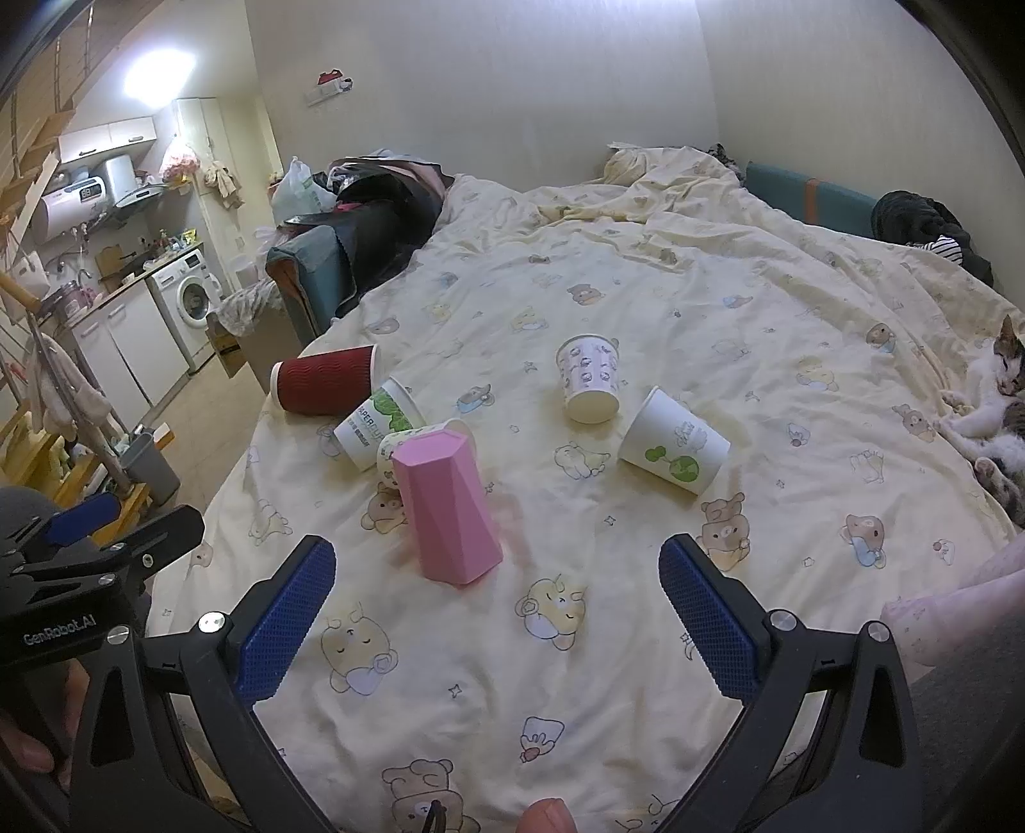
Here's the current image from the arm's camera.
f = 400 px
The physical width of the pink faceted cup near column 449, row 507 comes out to 5.5 centimeters.
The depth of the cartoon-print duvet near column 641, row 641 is 21.1 centimeters.
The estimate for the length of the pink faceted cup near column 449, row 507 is 11.5 centimeters.
